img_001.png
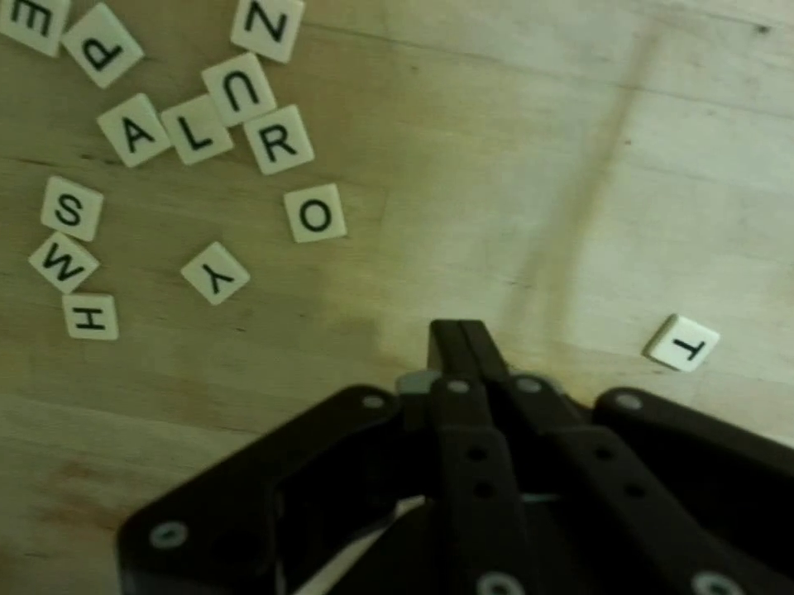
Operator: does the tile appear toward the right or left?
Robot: left
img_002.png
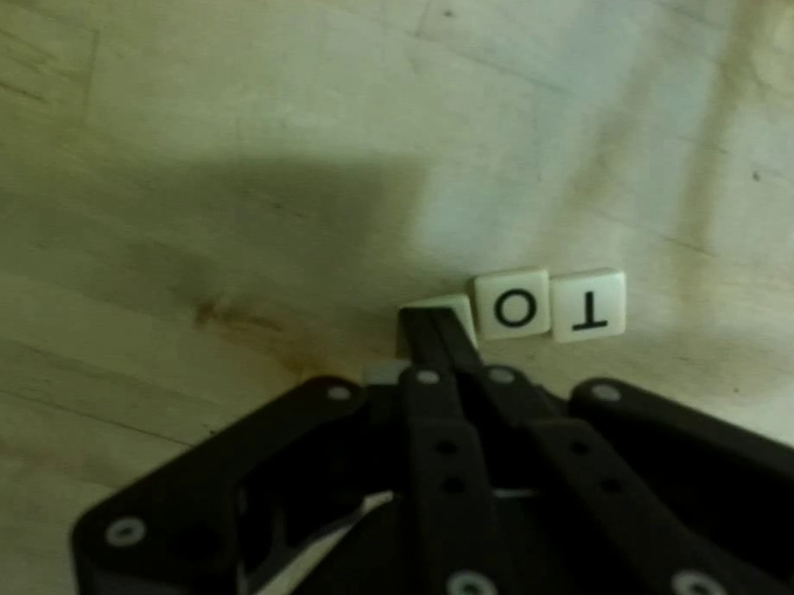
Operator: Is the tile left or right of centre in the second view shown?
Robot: right
